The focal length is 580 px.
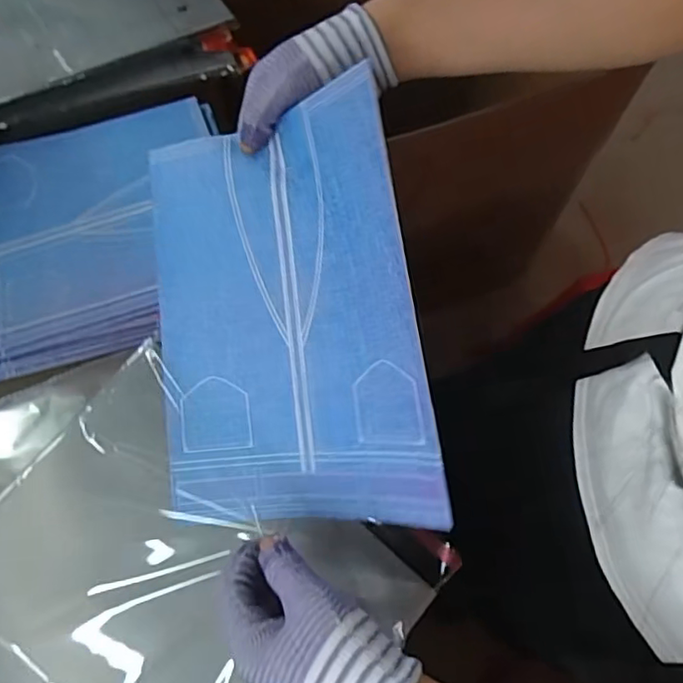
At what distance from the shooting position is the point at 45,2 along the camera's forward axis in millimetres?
670

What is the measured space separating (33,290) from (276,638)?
39.6 centimetres

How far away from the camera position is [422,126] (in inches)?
31.15

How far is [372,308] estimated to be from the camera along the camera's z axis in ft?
1.22

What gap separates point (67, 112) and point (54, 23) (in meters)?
0.10

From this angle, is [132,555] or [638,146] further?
[638,146]

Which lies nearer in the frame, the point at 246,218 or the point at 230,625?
the point at 230,625

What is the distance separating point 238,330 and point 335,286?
8.2 centimetres

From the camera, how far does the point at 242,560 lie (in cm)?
35.3

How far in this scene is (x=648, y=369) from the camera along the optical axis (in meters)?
0.34

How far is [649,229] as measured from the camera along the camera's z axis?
1.76 meters

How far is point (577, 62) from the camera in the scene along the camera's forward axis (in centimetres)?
38.5

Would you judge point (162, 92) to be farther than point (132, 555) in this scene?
Yes

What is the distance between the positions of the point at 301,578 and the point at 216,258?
0.23 meters

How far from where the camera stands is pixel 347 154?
360 millimetres

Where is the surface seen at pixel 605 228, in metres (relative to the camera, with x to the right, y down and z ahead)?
(0.785, -0.336, 1.740)

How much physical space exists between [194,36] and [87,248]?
281 mm

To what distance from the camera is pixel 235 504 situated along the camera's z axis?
0.42 meters

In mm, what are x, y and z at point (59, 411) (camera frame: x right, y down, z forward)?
(-247, 62, 513)

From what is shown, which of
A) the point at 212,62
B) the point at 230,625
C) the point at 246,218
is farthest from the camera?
the point at 212,62

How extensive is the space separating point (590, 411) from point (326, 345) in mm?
183

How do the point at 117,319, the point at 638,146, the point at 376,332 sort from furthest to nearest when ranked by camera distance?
the point at 638,146
the point at 117,319
the point at 376,332

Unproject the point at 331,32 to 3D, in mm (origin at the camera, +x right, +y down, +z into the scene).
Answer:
(-7, -204, 385)
